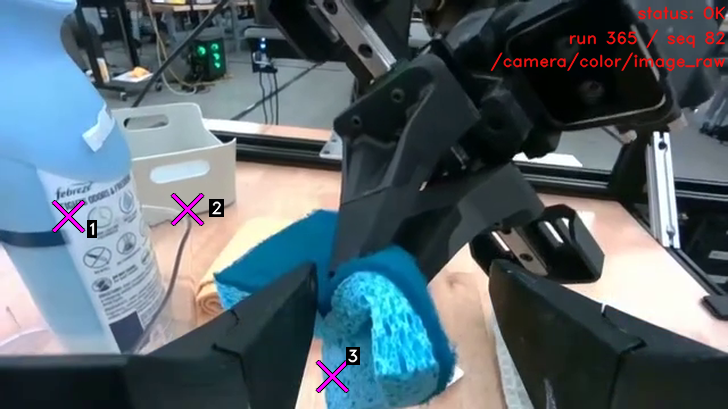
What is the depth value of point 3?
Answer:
0.105 m
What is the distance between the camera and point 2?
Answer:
0.415 m
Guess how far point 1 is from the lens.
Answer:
0.161 m
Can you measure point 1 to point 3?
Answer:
0.141 m
